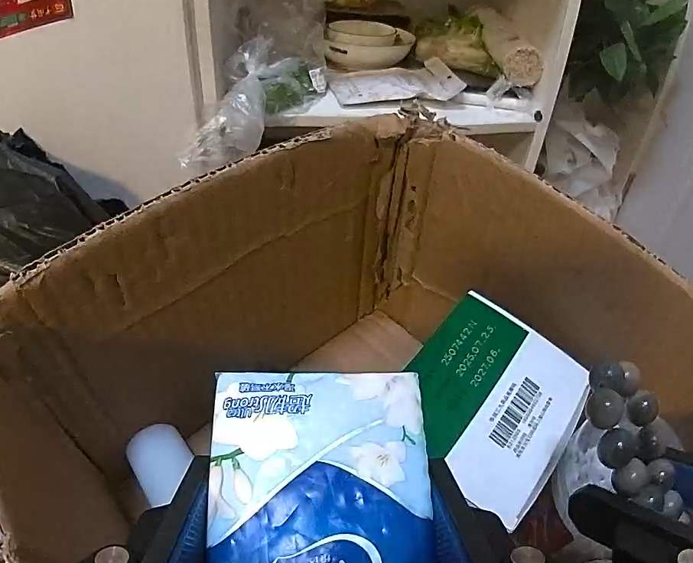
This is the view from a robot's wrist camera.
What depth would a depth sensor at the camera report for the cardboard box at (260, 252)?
Around 20.8 cm.
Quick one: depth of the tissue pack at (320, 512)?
Around 9.2 cm.
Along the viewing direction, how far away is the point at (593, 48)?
Around 62.4 cm.
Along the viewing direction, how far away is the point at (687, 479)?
Around 11.2 cm.
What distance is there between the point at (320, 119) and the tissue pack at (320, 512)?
Around 59.2 cm.
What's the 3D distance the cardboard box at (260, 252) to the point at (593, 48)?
Around 71.2 cm.
